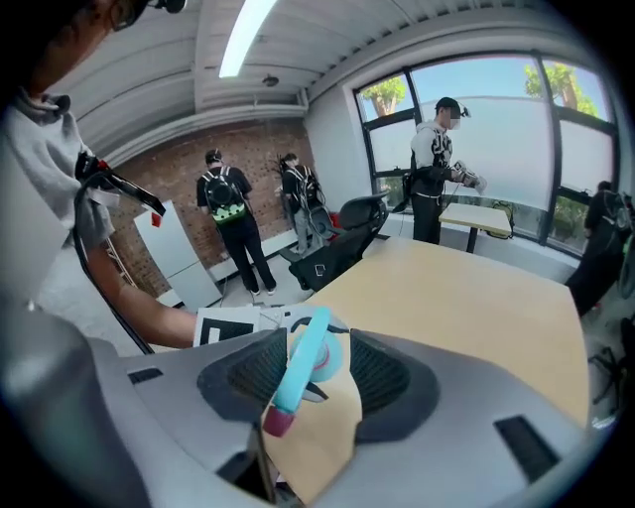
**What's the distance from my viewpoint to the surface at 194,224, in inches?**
About 78.1 in.

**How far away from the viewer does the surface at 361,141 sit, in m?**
About 2.075 m.

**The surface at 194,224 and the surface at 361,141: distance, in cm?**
About 304.2 cm.

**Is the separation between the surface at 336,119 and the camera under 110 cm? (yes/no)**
No.

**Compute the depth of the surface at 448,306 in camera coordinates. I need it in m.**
About 0.375 m.

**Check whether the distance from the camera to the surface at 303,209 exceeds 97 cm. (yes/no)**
Yes.

